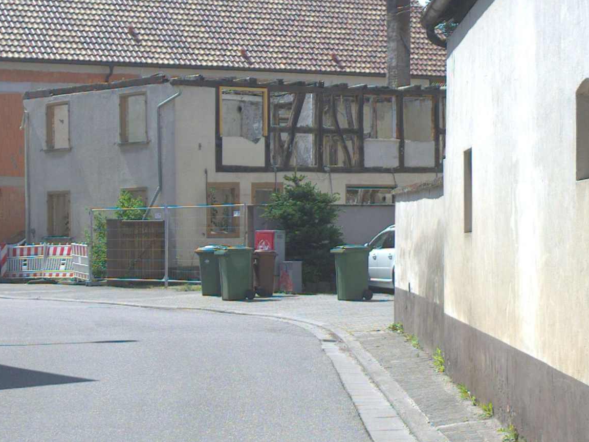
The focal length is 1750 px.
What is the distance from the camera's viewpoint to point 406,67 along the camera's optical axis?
5482 centimetres

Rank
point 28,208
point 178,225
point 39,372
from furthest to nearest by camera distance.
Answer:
point 28,208 → point 178,225 → point 39,372

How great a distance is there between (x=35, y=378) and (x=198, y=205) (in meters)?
28.6

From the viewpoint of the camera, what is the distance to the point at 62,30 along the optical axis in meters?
57.4

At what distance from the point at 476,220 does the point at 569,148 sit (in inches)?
212

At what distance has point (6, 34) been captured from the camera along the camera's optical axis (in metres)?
56.1

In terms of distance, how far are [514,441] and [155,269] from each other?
3401 cm

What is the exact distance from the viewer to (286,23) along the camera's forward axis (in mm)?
62592

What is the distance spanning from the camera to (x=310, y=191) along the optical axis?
128 feet

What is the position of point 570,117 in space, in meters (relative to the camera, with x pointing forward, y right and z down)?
(9.70, 1.52, -0.57)

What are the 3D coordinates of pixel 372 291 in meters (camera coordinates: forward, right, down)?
(34.59, 1.54, 1.38)

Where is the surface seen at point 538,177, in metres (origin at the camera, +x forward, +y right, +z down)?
(11.08, 1.54, -0.27)

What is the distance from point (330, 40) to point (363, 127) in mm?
14281

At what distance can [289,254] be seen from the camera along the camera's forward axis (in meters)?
38.1

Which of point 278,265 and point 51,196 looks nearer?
point 278,265

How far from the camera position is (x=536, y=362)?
36.8 ft

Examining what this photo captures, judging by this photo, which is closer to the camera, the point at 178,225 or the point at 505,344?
the point at 505,344

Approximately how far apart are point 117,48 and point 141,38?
1369 mm

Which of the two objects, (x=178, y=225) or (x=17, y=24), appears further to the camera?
(x=17, y=24)

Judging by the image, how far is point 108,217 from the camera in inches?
1787

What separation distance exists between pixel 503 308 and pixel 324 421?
1.64m

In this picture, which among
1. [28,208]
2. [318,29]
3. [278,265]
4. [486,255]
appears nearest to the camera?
[486,255]

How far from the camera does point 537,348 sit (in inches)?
441
